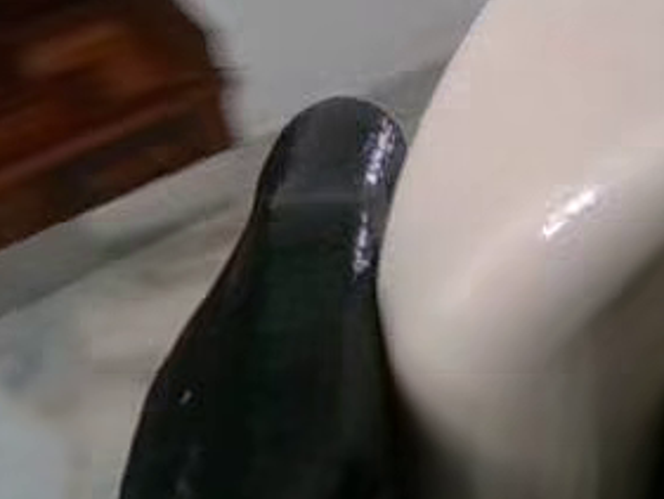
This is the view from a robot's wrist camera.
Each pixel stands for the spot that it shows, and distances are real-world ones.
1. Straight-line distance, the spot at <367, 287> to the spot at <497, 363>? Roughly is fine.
0.01 metres
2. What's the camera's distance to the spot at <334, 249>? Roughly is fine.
0.06 metres
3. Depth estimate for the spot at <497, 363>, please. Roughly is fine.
0.06 metres
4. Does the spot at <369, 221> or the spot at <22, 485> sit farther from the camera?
the spot at <22, 485>
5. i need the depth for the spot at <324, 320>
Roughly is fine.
0.06 metres
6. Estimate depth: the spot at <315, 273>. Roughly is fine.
0.06 metres
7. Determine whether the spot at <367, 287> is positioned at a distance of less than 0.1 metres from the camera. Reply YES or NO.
YES
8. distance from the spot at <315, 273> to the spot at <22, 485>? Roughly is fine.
0.95 metres
